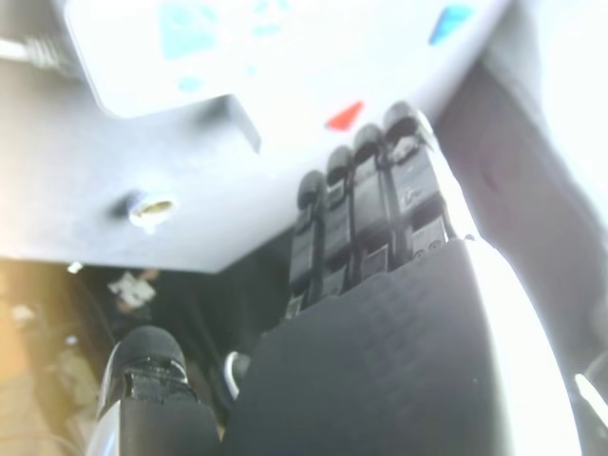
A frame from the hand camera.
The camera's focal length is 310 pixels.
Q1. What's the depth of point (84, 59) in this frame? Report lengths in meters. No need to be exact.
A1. Roughly 0.14 m.

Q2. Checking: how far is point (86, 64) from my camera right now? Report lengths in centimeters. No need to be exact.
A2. Roughly 14 cm.

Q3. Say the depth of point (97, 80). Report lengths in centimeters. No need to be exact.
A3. Roughly 15 cm.

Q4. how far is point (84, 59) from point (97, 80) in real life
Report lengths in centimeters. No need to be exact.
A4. Roughly 1 cm.

